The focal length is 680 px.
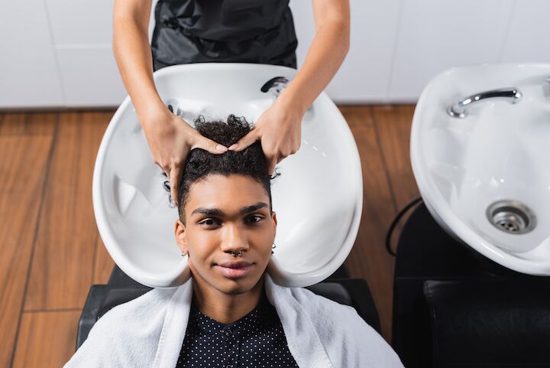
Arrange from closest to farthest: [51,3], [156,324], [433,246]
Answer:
[156,324] → [433,246] → [51,3]

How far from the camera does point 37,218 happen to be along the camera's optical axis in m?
2.23

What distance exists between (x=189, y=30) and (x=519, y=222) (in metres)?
0.87

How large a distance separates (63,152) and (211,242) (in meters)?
1.46

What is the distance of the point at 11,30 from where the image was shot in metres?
2.26

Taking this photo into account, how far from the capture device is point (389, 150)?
2.50 metres

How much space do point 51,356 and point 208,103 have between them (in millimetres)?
896

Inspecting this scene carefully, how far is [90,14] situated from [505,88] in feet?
4.48

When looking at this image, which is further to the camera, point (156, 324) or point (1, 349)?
point (1, 349)

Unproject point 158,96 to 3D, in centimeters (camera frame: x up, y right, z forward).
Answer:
(16, -21, 124)

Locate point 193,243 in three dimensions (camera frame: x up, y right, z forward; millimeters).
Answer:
(-103, -140, 1168)

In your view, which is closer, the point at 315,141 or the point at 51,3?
the point at 315,141

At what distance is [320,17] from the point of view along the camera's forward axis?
1.42 m

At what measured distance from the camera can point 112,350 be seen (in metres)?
1.24

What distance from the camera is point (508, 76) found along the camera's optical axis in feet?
5.20

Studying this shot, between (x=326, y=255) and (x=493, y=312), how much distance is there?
0.36 m

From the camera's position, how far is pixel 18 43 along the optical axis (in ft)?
7.55

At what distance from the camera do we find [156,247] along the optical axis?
1361mm

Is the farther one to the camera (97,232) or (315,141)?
(97,232)

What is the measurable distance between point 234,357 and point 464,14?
153 cm

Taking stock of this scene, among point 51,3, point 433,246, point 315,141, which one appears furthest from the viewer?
point 51,3

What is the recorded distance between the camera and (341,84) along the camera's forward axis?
2500 mm

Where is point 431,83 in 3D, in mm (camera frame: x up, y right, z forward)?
(231, 357, 1552)
